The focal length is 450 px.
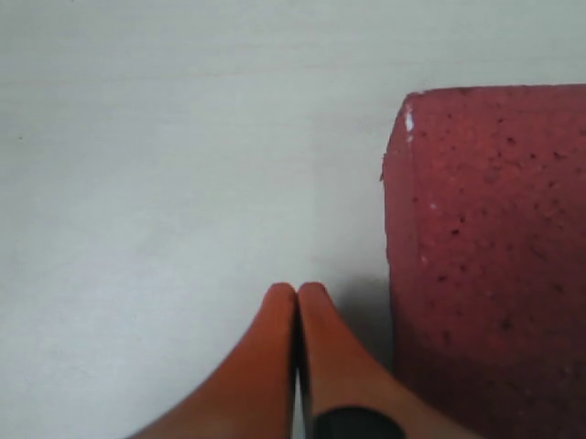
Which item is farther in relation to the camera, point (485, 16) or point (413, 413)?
point (485, 16)

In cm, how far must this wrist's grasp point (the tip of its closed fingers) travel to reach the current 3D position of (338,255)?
3.9

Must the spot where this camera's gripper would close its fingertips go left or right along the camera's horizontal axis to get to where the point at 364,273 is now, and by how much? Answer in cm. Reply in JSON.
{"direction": "right", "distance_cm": 2.3}

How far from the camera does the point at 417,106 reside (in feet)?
0.362

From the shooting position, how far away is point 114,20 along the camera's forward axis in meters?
0.180

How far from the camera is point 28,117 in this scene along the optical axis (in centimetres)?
17.0

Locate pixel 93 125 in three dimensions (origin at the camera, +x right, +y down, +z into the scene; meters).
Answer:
(-0.074, -0.027, 0.169)

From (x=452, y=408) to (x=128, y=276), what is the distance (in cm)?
10.8

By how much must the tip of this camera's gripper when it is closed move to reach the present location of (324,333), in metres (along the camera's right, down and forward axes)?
(0.005, -0.005, -0.030)

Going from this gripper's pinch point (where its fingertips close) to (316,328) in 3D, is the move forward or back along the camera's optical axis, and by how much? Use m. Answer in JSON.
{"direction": "back", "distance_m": 0.029}

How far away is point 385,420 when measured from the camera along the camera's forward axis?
6.1cm

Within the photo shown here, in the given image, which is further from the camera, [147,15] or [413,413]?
[147,15]

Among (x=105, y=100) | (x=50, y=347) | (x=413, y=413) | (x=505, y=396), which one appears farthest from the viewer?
(x=105, y=100)

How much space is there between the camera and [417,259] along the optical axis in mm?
103

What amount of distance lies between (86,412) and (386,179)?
0.397 ft

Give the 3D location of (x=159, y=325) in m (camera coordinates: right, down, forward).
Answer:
(-0.044, 0.042, 0.150)

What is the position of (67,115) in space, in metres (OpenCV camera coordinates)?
(-0.084, -0.031, 0.170)

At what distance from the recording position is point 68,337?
0.151 meters

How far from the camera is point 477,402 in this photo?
0.095 metres

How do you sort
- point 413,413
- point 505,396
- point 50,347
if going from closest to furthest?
1. point 413,413
2. point 505,396
3. point 50,347

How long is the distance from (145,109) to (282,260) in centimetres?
7.7

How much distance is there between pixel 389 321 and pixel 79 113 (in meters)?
0.135

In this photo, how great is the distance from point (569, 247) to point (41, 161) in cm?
16.7

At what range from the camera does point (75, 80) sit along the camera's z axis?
174 millimetres

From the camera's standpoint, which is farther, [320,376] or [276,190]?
[276,190]

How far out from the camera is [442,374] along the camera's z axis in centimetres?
9.7

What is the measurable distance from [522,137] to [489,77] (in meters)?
0.072
